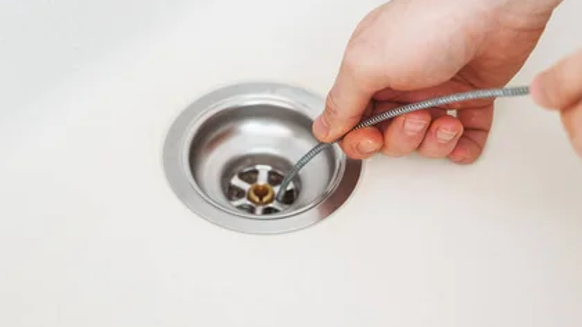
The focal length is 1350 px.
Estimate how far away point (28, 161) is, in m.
0.737
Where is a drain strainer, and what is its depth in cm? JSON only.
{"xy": [255, 160], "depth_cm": 79.6}
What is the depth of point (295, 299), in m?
0.697
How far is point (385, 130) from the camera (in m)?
0.751
